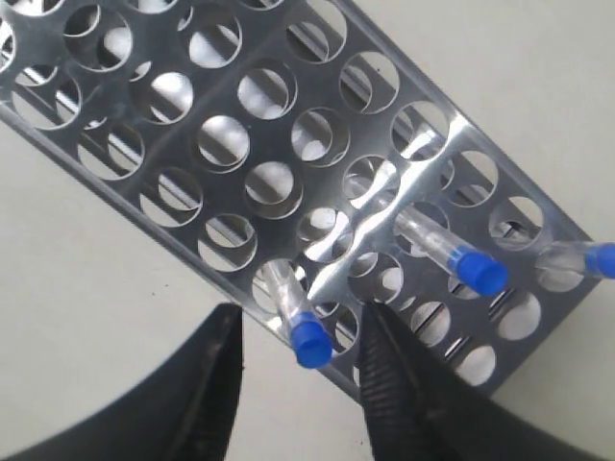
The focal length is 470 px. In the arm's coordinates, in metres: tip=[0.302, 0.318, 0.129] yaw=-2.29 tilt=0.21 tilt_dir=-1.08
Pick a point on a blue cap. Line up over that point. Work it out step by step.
Blue cap: pixel (479, 271)
Going straight down, the gripper lands at: (293, 283)
Offset right in the picture ≈ 0.057 m
Offset up in the picture ≈ 0.010 m
Picture right, in the arm's axes = (cos(yaw), sin(yaw)) = (cos(-2.29), sin(-2.29)) = (-0.659, -0.752)
Picture up, in the arm's axes = (-sin(yaw), cos(yaw)) = (0.752, -0.659)
Move = offset right × picture right + offset up × picture up = 0.057 × (-0.659, -0.752) + 0.010 × (0.752, -0.659) = (-0.030, -0.049) m
Goal = tip + move = (0.302, 0.318) + (-0.030, -0.049) = (0.272, 0.269) m
Distance to move = √((-0.030)² + (-0.049)²) = 0.057 m
Lined up before moving (within 0.02 m)? 0.057 ≥ 0.02, so no
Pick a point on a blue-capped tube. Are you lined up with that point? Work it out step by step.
Blue-capped tube: pixel (586, 258)
Going straight down, the gripper lands at: (293, 283)
Offset right in the picture ≈ 0.103 m
Offset up in the picture ≈ 0.010 m
Picture right, in the arm's axes = (cos(yaw), sin(yaw)) = (cos(-2.29), sin(-2.29)) = (-0.659, -0.752)
Picture up, in the arm's axes = (-sin(yaw), cos(yaw)) = (0.752, -0.659)
Move = offset right × picture right + offset up × picture up = 0.103 × (-0.659, -0.752) + 0.010 × (0.752, -0.659) = (-0.060, -0.084) m
Goal = tip + move = (0.302, 0.318) + (-0.060, -0.084) = (0.242, 0.234) m
Distance to move = √((-0.060)² + (-0.084)²) = 0.103 m
Lined up (within 0.02 m)? 0.103 ≥ 0.02, so no
